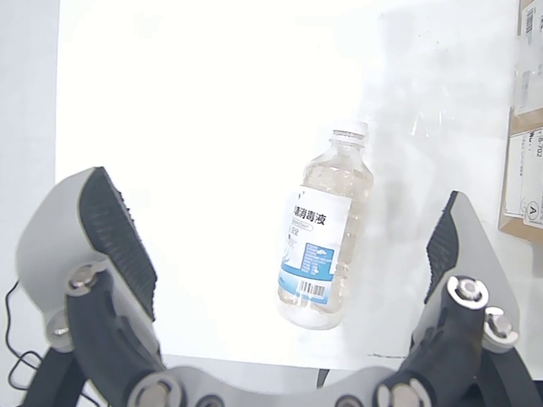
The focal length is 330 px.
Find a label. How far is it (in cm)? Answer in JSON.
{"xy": [315, 235], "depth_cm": 26.8}
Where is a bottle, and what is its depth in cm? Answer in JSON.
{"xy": [337, 184], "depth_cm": 27.2}
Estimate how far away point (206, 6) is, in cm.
34.4
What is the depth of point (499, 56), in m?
0.315
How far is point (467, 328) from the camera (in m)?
0.076
